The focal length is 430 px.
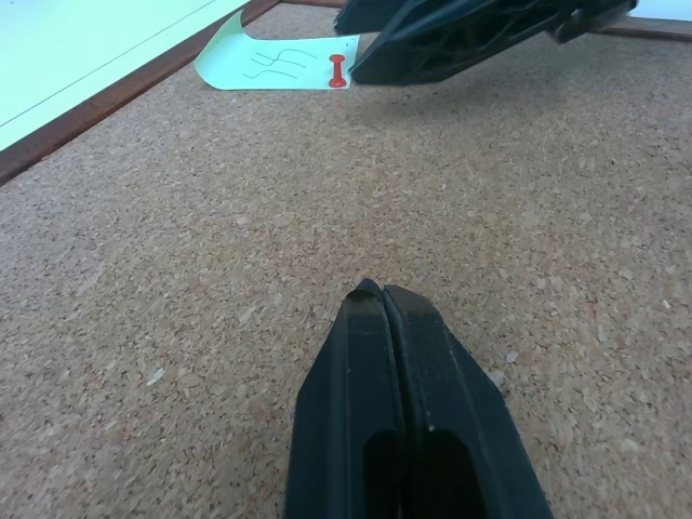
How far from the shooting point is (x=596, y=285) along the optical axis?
10.8 cm

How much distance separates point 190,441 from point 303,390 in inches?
1.25

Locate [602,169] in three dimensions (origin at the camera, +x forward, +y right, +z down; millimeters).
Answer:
(138, 83, -30)

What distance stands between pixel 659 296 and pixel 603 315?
0.053 ft

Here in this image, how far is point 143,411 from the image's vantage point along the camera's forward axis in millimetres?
94

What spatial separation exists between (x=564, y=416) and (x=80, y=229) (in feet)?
0.476

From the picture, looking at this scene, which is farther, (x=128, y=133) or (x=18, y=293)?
(x=128, y=133)

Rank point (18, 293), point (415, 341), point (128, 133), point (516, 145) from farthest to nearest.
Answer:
point (128, 133) → point (516, 145) → point (18, 293) → point (415, 341)

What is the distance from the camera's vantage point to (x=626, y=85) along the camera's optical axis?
0.170 meters

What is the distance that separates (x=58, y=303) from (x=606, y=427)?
13.7cm

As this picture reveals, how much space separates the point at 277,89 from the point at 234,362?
0.439 feet

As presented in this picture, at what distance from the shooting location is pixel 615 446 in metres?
0.084

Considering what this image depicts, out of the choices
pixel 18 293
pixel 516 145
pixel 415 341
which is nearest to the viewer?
pixel 415 341

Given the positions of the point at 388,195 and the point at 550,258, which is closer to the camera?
the point at 550,258

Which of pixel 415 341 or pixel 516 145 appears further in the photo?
pixel 516 145

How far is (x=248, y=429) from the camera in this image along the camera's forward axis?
9.0cm

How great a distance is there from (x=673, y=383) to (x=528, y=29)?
12.6 cm

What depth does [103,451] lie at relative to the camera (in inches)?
3.50

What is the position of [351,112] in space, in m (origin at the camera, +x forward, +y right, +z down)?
(0.171, 0.002, -0.060)

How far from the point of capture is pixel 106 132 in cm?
17.5

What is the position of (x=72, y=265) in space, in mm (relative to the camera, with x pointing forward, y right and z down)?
(125, -81, 1)

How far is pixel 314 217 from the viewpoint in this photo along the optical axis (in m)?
0.132

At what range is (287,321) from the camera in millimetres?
107
